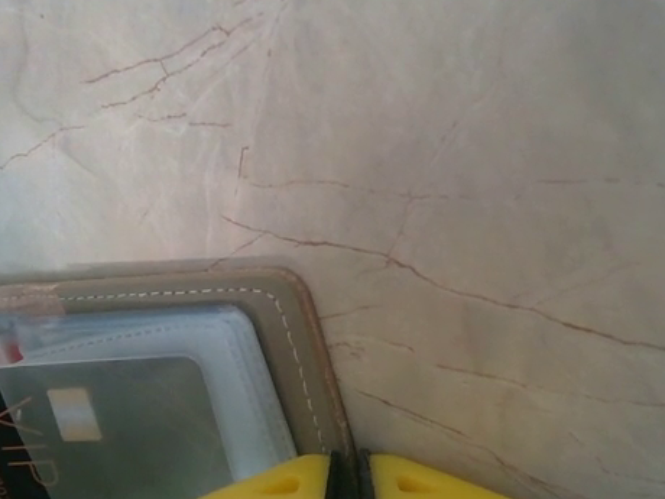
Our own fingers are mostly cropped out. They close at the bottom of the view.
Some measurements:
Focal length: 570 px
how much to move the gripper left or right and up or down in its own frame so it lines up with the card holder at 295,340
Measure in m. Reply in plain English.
It's 0.008 m left and 0.024 m up.
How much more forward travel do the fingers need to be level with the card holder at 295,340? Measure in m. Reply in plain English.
Approx. 0.006 m.
